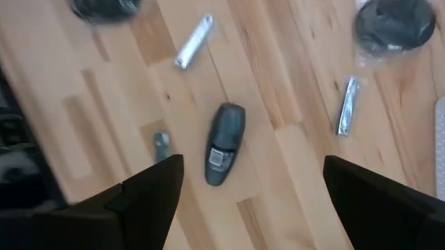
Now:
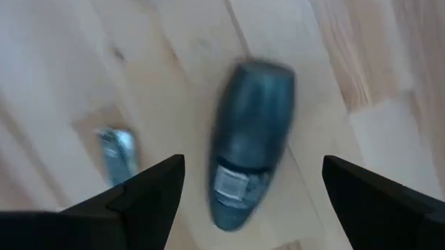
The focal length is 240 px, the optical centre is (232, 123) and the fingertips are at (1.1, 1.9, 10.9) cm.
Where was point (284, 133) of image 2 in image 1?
[242, 135]
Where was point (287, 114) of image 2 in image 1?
[242, 127]
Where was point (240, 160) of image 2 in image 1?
[220, 144]
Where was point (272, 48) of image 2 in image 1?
[238, 99]
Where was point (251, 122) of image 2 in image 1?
[225, 128]
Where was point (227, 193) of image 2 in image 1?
[214, 162]
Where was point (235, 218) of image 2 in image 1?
[217, 177]
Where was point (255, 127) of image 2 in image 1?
[227, 130]
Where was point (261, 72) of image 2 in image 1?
[230, 108]
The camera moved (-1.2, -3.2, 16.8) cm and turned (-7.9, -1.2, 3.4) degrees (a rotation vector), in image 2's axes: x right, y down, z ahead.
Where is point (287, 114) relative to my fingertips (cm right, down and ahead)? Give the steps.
Match in image 1: (242, 127)
Lens distortion: small
Corrected for the turn = (242, 127) rotated by (7.9, 1.2, -3.4) degrees = (246, 93)
Shift in x = 246 - 287 = -41 px
Pixels from centre = 246 - 232 = 14 px
Depth = (focal length * move right - pixels from centre * move ahead) / shift = (240 * (-1.2) - 14 * 16.8) / (-41) = (-288 - 235.2) / (-41) = -523.2 / (-41) = 12.8 cm
Right of the camera = (x - centre x) * depth / focal length = (287 - 232) * 12.8 / 240 = 2.9 cm
Down from the camera = (y - centre y) * depth / focal length = (114 - 123) * 12.8 / 240 = -0.5 cm
From the fingertips = (right, down, depth) - fingertips = (2.9, -0.5, 12.8) - (1.1, 1.9, 10.9) = (1.8, -2.4, 1.9) cm
Between the fingers? no
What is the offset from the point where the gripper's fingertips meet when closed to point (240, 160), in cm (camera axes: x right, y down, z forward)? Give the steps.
Match in image 1: (220, 144)
Lens distortion: small
Corrected for the turn = (220, 144) rotated by (7.9, 1.2, -3.4) degrees = (225, 111)
Shift in y = 111 - 160 = -49 px
Pixels from centre = 111 - 123 = -12 px
Depth = (focal length * move down - pixels from centre * move ahead) / shift = (240 * (-3.2) - (-12) * 16.8) / (-49) = (-768 - (-201.6)) / (-49) = -566.4 / (-49) = 11.6 cm
Right of the camera = (x - centre x) * depth / focal length = (240 - 232) * 11.6 / 240 = 0.4 cm
Down from the camera = (y - centre y) * depth / focal length = (160 - 123) * 11.6 / 240 = 1.8 cm
From the fingertips = (right, down, depth) - fingertips = (0.4, 1.8, 11.6) - (1.1, 1.9, 10.9) = (-0.7, -0.1, 0.7) cm
Between the fingers? maybe
